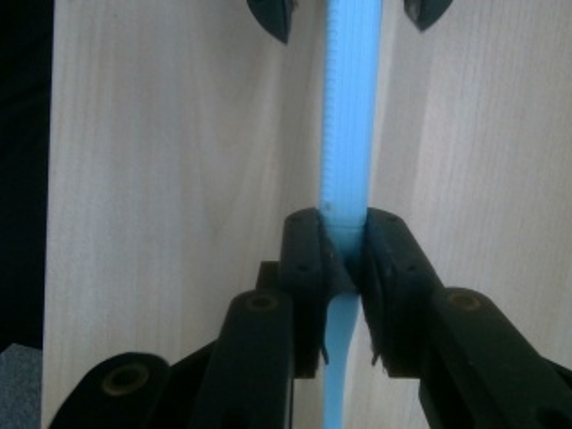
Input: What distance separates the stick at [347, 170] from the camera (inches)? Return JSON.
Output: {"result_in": 3}
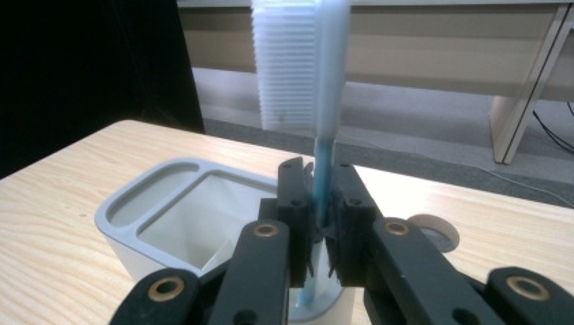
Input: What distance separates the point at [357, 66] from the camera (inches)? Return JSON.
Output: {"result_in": 59}
